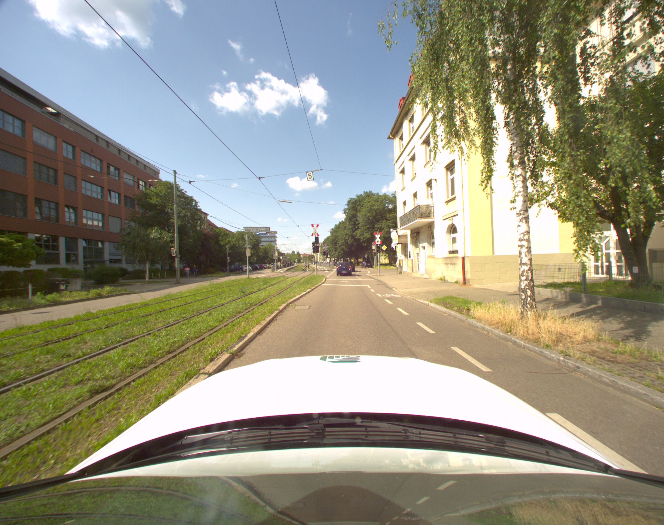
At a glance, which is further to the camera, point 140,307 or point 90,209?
point 90,209

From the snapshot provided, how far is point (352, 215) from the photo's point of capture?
54.1m

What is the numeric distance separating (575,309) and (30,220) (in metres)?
47.4

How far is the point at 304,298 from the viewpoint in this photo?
10.2 metres

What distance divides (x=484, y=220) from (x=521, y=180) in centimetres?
907

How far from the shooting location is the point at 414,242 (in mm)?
22692

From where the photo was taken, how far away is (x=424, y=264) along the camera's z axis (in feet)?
68.6

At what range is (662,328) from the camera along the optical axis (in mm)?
4710

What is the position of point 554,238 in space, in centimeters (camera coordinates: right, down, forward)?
(1182, -120, 1345)

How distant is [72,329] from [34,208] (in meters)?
37.9

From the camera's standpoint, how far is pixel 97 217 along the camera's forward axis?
125ft

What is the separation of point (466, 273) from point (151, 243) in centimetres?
2692

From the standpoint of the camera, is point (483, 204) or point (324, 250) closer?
point (483, 204)

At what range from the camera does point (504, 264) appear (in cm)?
1329

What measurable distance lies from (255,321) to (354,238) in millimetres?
51592

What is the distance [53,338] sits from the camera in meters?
5.43

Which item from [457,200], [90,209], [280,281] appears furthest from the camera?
[90,209]

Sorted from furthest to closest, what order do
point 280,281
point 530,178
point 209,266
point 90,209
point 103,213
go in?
1. point 209,266
2. point 103,213
3. point 90,209
4. point 280,281
5. point 530,178

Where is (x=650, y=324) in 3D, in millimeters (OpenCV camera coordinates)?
(6239, 1252, 4939)

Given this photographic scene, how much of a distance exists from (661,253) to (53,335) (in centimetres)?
2008

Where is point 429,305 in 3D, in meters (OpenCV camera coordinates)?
(3.27, 1.54, 8.74)

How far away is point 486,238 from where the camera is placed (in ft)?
43.5

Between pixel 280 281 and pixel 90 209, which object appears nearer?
pixel 280 281
